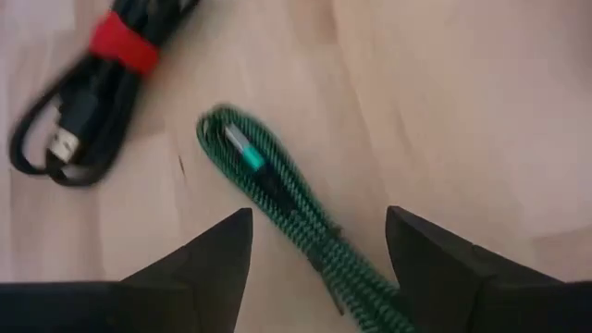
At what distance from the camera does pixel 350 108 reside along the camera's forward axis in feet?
0.437

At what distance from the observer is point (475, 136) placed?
122mm

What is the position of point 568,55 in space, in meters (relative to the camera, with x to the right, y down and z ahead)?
(0.114, -0.046, 0.122)

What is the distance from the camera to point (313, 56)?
0.141 meters

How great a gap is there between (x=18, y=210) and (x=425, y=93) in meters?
0.207

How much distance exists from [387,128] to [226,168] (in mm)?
71

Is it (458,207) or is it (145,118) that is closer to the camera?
(458,207)

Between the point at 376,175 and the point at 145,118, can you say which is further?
the point at 145,118

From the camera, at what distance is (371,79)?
0.441 feet

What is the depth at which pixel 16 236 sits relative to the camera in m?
0.149

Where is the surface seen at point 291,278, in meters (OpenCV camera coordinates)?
(0.000, 0.046, 0.122)

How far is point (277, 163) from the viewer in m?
0.122

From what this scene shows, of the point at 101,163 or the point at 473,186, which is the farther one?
the point at 101,163

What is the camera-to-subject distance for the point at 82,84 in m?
0.134

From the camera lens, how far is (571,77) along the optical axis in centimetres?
12.0

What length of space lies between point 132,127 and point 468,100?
158mm

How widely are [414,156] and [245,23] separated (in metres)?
0.105
